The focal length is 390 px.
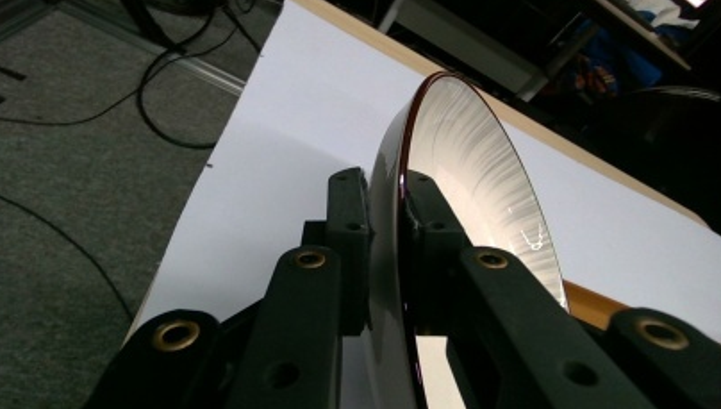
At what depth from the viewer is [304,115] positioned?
0.272m

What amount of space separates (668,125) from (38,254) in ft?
4.810

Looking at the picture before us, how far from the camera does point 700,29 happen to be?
1.277m

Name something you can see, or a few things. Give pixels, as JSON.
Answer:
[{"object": "plate", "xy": [475, 175]}]

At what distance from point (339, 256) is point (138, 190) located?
3.029ft

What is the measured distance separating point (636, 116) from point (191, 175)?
3.920 ft

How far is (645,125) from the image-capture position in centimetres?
106.3

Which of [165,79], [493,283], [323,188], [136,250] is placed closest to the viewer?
[493,283]

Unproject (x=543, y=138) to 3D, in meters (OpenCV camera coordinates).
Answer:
(0.248, -0.090, 0.528)

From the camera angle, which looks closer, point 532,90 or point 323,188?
point 323,188

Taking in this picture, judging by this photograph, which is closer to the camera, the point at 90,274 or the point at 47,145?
the point at 90,274

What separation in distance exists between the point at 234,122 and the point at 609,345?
8.57 inches

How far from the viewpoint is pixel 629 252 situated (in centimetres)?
40.5

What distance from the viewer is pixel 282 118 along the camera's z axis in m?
0.258

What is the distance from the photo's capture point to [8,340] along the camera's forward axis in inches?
23.85

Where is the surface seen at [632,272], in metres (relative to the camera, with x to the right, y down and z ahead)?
(0.266, 0.066, 0.382)

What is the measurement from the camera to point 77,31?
1039mm

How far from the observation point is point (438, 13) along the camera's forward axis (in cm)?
156.5
